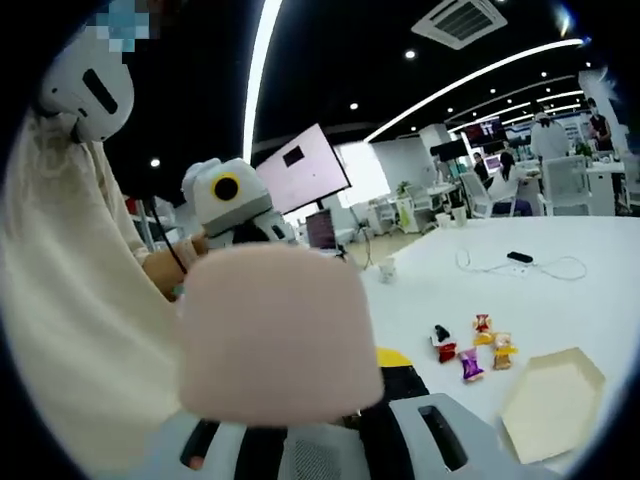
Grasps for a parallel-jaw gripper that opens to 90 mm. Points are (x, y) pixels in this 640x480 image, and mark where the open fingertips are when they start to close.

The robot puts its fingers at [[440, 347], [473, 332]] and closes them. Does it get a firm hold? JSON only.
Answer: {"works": false, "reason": "finger_hits_object"}

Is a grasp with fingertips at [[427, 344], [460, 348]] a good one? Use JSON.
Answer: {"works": true}

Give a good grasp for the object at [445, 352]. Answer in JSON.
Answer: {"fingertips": [[428, 348], [458, 338]]}

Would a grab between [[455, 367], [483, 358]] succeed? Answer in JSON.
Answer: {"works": true}

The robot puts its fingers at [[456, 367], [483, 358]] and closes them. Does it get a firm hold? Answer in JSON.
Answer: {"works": true}

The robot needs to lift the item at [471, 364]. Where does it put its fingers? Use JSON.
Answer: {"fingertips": [[452, 374], [486, 358]]}

